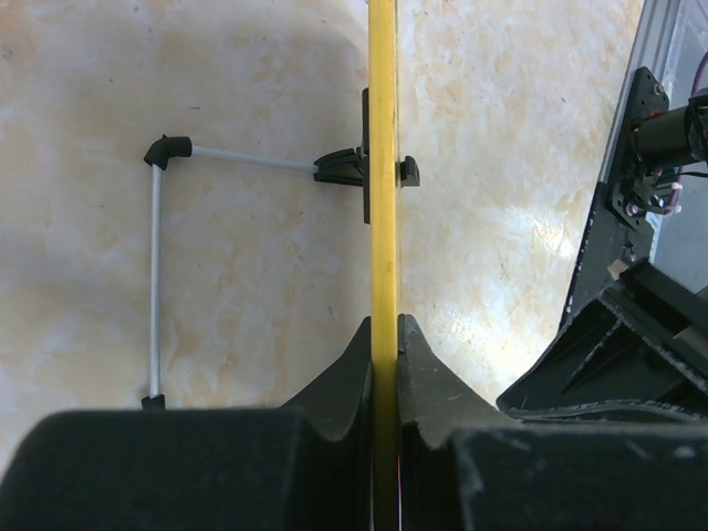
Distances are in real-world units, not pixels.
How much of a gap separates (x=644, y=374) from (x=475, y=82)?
28.5 centimetres

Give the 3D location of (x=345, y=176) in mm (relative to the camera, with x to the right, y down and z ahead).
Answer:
(-5, -59, 319)

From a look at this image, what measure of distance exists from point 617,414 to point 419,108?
0.838 ft

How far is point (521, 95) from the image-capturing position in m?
0.431

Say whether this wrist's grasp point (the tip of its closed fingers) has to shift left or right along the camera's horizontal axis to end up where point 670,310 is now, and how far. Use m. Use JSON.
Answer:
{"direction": "right", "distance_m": 0.126}

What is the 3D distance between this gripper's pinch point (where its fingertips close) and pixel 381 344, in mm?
50

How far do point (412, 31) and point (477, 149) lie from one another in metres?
0.106

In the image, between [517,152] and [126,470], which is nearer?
[126,470]

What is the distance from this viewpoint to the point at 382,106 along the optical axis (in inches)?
3.54

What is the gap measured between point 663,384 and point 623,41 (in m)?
0.504

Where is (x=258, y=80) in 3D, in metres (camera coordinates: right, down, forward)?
(-0.058, -0.113, 0.295)

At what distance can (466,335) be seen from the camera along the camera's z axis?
0.378 m

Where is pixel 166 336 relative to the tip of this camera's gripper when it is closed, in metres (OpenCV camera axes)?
(-0.110, 0.019, 0.112)

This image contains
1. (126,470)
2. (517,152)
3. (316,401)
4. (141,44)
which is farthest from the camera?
(517,152)

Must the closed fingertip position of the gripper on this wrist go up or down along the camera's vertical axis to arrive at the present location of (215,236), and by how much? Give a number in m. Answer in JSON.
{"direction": "up", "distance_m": 0.036}

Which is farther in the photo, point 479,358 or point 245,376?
point 479,358

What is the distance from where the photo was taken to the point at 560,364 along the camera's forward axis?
237 millimetres

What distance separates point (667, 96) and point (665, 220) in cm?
15.8

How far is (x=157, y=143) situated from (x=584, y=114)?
42.4 cm

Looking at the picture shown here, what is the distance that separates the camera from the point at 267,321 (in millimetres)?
290

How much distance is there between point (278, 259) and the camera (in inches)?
11.65

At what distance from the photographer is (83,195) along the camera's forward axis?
24.4 centimetres

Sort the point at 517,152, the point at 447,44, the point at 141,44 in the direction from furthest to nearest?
1. the point at 517,152
2. the point at 447,44
3. the point at 141,44

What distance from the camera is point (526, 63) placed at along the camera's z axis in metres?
0.437

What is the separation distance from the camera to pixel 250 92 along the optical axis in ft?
0.958

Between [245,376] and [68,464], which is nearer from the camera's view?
[68,464]

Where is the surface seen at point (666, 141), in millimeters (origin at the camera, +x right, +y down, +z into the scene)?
(331, -132, 479)
